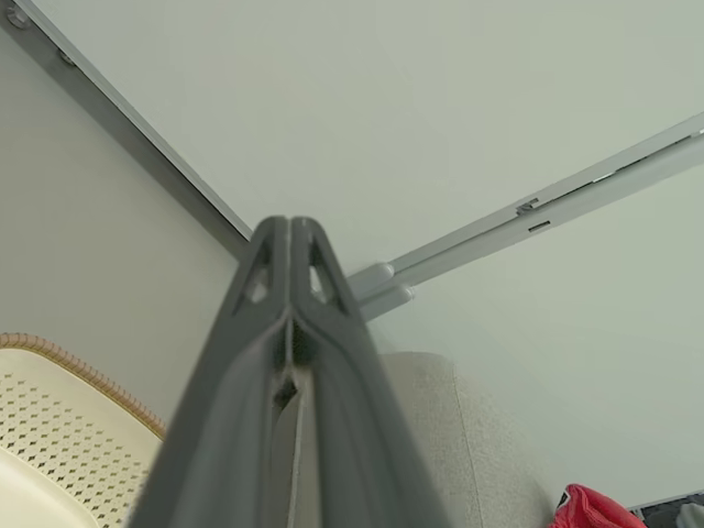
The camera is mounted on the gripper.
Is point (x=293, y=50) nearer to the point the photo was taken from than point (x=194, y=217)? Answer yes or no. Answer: Yes
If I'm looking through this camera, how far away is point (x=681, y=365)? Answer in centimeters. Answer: 111.4 centimetres
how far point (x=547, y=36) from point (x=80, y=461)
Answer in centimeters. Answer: 72.5 centimetres
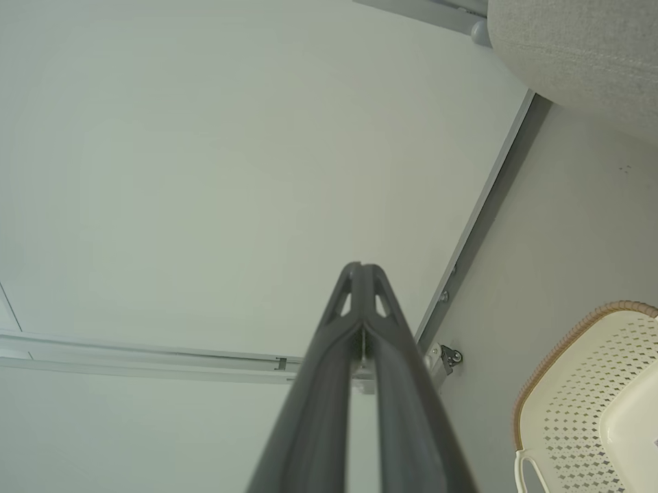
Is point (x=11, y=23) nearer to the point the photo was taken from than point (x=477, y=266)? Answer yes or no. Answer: Yes
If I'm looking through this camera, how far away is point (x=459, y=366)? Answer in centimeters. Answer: 90.9 centimetres
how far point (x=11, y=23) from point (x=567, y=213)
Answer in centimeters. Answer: 105.6 centimetres
